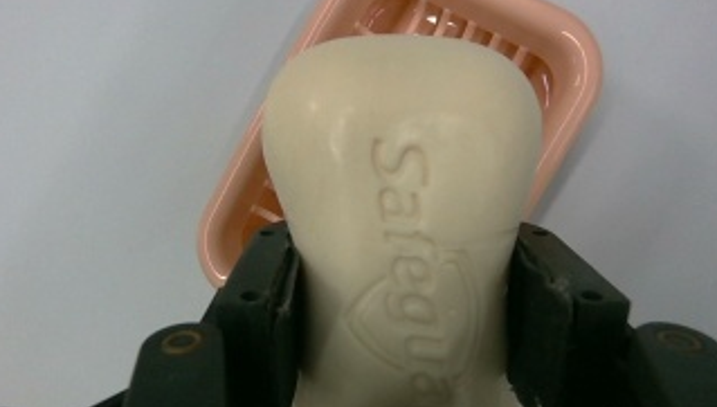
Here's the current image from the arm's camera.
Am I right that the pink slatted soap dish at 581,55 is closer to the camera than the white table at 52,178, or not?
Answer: Yes
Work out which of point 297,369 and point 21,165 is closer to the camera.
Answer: Of point 297,369 and point 21,165, the camera is closer to point 297,369.
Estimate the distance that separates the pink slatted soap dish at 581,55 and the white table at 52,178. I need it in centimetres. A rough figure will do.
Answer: The white table at 52,178 lies at a distance from the pink slatted soap dish at 581,55 of about 20 centimeters.
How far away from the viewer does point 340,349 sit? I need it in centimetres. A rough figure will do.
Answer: From where the picture was taken, point 340,349 is about 8 centimeters away.
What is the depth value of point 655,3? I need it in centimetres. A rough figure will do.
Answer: Seen from the camera, point 655,3 lies at a depth of 16 centimeters.
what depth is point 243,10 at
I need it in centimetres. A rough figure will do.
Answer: As far as I can tell, point 243,10 is 19 centimeters from the camera.
